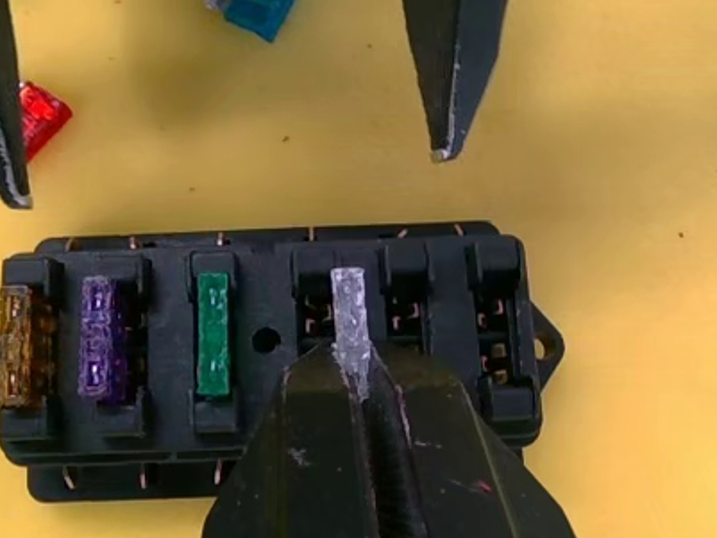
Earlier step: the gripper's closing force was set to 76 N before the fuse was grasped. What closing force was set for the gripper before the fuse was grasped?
The closing force was set to 76 N.
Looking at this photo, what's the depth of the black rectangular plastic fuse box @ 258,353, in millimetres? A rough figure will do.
117 millimeters.
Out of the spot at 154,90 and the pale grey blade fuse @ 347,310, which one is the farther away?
The spot at 154,90.
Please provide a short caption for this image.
A robotic gripper positions a clear fuse over a partly filled fuse box.
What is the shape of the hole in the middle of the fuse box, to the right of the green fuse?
The hole is round.
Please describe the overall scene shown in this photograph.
A black fuse box lies on a yellow surface with amber, purple and green fuses seated in some of its slots. A dark gripper holds a pale, translucent fuse over the box. A red piece and a blue piece lie on the surface near the top of the view.
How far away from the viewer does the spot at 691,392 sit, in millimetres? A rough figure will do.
154 millimeters.
